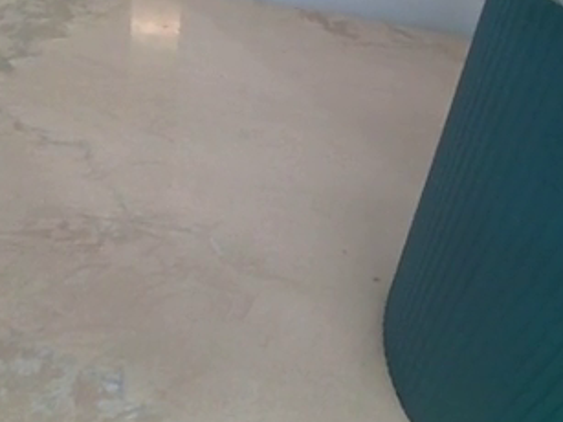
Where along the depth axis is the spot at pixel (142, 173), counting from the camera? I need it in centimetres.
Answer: About 45.1 centimetres.
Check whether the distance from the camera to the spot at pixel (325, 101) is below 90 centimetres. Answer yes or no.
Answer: Yes.
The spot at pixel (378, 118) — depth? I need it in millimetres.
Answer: About 518 millimetres.
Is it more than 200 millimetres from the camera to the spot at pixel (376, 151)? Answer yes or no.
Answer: Yes.
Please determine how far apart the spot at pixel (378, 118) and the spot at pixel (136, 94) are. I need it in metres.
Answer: About 0.174 metres.
